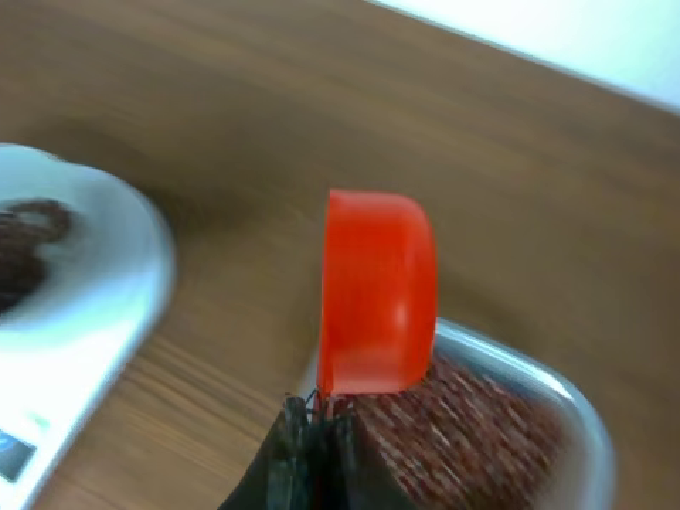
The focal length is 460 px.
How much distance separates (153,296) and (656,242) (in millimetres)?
410

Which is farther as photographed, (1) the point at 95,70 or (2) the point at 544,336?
(1) the point at 95,70

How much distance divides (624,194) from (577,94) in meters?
0.117

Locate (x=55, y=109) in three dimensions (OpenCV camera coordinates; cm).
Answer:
(-26.0, -13.3, 41.0)

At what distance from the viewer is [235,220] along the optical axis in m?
0.378

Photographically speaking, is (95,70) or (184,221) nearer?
(184,221)

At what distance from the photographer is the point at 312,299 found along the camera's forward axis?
356mm

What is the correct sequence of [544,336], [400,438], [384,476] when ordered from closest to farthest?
[384,476]
[400,438]
[544,336]

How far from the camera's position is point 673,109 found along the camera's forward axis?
1.505 ft

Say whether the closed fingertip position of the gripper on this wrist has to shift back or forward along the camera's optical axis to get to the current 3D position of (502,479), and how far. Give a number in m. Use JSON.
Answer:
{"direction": "forward", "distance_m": 0.175}

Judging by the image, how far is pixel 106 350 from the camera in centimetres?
29.4

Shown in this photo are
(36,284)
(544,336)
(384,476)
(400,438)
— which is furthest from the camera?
(544,336)

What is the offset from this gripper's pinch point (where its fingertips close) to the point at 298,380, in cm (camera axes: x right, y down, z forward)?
(-2.7, 5.6, 23.6)

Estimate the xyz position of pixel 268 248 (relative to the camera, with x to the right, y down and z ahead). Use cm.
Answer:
(-5.8, -0.5, 37.0)

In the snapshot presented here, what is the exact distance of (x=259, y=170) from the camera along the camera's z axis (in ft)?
1.309

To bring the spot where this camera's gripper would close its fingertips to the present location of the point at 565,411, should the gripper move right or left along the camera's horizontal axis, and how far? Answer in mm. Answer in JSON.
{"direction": "right", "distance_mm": 131}

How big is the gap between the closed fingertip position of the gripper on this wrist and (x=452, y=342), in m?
0.196

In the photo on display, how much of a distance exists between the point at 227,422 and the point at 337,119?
0.912 ft

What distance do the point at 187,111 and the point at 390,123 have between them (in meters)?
0.188

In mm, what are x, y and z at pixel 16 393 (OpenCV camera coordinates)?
(-211, 90, 290)

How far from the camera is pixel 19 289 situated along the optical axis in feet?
0.954

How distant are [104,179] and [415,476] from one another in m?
0.295

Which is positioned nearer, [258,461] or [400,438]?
[258,461]

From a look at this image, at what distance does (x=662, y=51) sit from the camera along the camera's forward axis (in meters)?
0.392

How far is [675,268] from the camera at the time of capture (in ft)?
1.284

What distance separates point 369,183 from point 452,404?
19.9 cm

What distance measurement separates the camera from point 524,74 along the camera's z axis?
1.540 feet
